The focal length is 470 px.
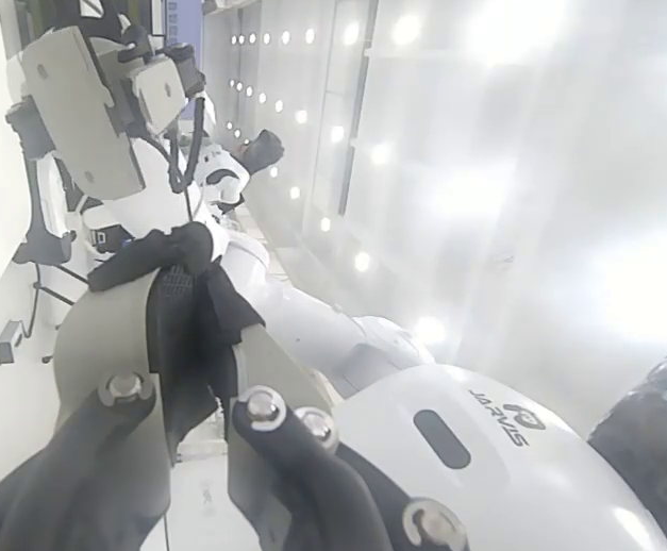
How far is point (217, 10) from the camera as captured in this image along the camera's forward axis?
6.098 m

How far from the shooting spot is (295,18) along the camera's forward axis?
246.93 inches

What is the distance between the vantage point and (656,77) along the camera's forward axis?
4038mm

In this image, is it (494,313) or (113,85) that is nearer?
(113,85)

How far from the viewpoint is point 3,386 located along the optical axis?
2164 mm

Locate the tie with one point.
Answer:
[197, 331]

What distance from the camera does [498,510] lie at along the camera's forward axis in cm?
42.6

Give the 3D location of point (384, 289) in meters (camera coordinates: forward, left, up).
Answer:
(5.683, -0.463, -0.173)

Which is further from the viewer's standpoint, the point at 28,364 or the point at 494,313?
the point at 494,313

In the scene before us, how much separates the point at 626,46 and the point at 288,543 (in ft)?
15.850

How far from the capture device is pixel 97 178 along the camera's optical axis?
0.536 ft

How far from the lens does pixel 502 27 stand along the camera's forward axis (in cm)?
472.9

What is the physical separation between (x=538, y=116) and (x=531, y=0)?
96.4 cm

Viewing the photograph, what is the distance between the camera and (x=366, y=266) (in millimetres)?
5861

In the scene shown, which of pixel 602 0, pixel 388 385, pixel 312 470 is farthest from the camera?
pixel 602 0

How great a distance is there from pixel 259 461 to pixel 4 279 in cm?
282.9

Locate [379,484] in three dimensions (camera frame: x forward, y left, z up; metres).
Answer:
(0.082, -0.006, -0.034)

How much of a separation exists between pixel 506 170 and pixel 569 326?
55.02 inches
